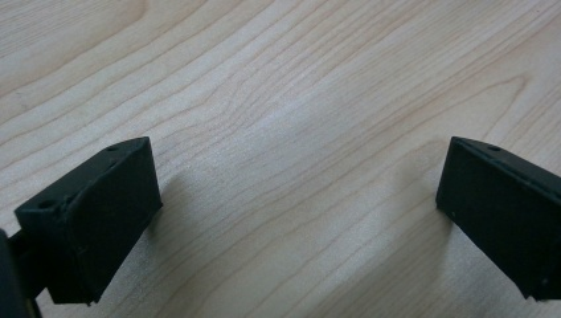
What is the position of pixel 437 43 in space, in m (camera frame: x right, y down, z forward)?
(0.066, -0.049, 0.120)

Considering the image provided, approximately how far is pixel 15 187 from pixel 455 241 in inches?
5.85

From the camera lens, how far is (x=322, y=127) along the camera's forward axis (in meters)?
0.106

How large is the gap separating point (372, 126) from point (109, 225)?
0.289 feet

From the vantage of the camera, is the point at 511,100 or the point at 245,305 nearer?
the point at 245,305

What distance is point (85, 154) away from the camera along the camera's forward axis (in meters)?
0.102

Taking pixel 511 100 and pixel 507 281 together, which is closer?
pixel 507 281

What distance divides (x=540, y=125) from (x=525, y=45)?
0.038m

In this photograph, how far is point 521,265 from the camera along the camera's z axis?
0.061 meters

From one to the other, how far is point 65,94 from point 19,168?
0.031 meters

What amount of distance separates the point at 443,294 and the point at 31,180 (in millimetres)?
141

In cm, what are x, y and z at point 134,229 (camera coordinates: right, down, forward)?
(-3.5, 1.7, 6.9)

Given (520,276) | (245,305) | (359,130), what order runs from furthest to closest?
(359,130), (245,305), (520,276)

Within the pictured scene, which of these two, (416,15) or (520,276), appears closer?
(520,276)

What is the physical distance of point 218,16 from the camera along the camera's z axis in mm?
124

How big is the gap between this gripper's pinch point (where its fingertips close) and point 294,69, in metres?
0.032

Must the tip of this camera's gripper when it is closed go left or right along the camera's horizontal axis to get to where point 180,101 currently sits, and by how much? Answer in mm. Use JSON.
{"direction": "left", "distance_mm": 43}

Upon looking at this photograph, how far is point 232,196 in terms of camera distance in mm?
97

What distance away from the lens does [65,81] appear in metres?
0.112

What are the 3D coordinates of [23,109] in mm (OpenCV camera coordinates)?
(-97, -19, 108)

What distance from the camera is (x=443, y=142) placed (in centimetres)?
10.5

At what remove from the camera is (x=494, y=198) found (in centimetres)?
6.6

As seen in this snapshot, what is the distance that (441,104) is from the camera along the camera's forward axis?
110 mm

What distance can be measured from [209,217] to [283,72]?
63mm

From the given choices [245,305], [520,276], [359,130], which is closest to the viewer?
[520,276]

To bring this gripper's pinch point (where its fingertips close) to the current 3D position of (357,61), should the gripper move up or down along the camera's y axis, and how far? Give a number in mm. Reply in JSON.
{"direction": "up", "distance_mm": 35}

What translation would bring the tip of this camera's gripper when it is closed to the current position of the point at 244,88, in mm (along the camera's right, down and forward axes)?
(-19, -23, 4)
